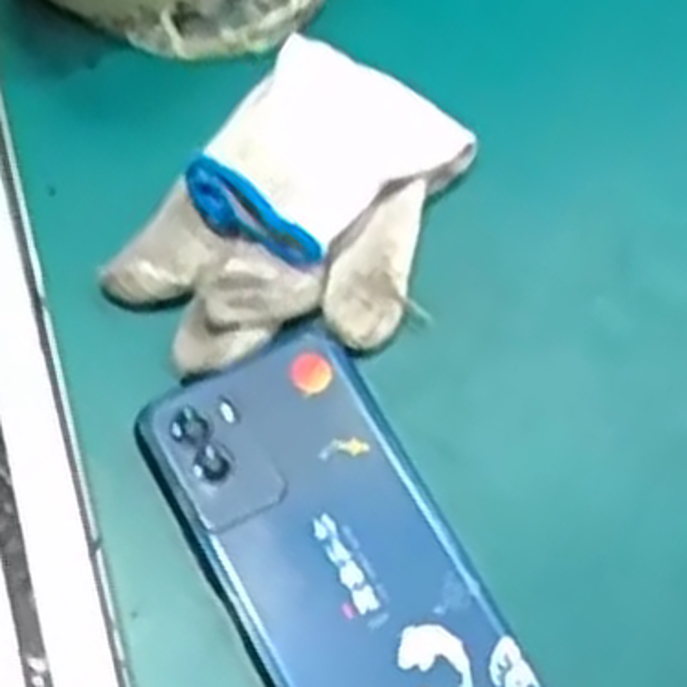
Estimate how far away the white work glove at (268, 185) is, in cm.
50.2
